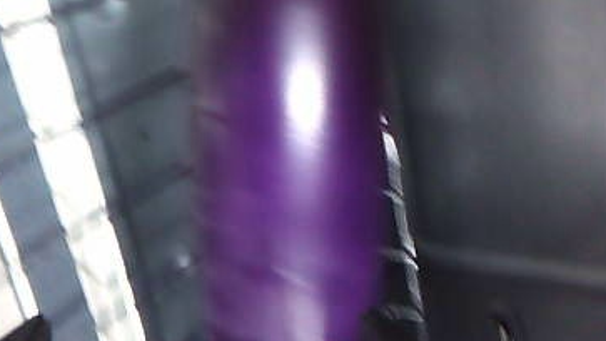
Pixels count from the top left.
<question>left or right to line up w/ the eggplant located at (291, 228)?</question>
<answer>right</answer>
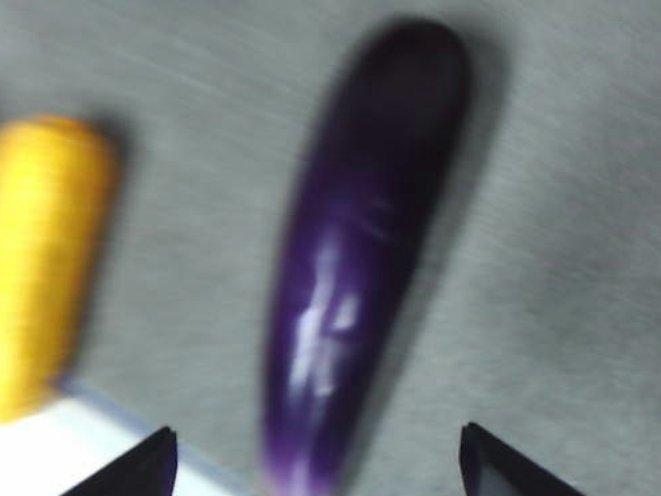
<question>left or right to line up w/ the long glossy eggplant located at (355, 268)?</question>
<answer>right</answer>
